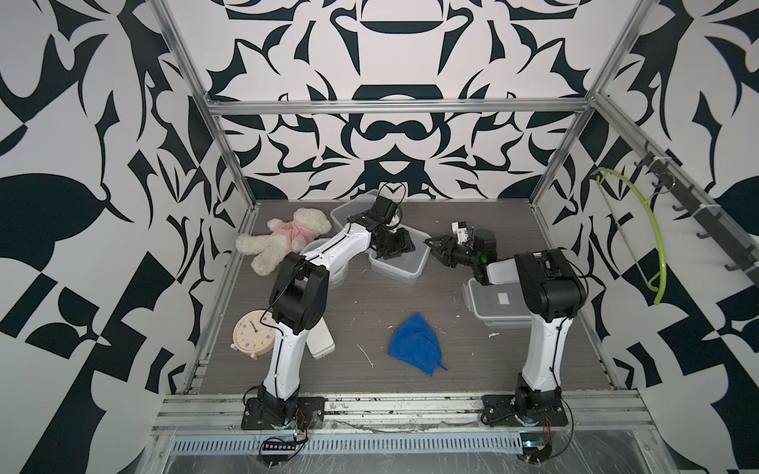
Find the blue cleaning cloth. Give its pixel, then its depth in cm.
(414, 343), 83.2 cm
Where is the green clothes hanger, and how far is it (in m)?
(600, 181), 0.886 m
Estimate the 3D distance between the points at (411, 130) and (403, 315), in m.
0.62
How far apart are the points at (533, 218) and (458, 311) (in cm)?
52.9
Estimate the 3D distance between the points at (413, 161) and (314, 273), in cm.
72.5
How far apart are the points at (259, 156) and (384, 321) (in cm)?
74.3
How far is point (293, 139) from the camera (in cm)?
104.8
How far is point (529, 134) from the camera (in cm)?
104.7
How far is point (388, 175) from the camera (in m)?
1.18
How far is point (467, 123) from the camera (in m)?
1.02
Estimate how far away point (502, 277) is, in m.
0.74
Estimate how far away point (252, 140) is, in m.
1.05
